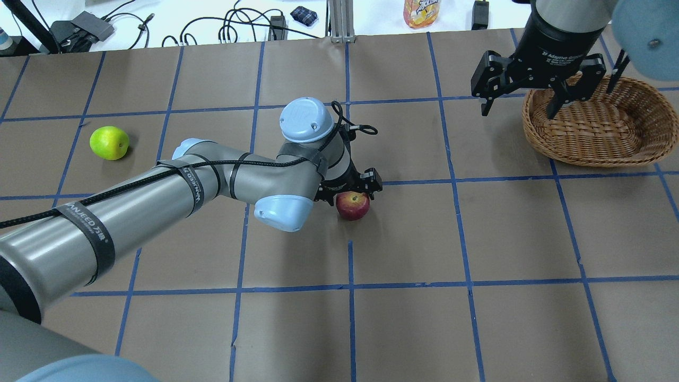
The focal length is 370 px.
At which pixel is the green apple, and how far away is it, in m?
(110, 142), 0.895 m
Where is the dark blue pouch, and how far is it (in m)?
(307, 17), 1.204 m
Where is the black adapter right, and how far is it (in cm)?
(480, 10), 116.7 cm
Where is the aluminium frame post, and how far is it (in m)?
(341, 11), 0.972 m
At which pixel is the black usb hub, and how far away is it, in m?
(78, 34), 1.228 m
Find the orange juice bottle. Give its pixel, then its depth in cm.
(418, 14), 113.8 cm
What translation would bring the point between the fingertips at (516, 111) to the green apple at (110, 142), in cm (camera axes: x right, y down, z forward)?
-81.6, 0.1, 34.8
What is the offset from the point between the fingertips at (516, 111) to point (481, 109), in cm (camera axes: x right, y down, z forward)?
-5.4, -0.3, -0.5
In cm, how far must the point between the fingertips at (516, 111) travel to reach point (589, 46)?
15.5
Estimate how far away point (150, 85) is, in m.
1.045
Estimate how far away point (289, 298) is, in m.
0.781
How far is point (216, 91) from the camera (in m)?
1.027
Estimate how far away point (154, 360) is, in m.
0.746
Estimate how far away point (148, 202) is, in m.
0.411
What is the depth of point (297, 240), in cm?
83.4
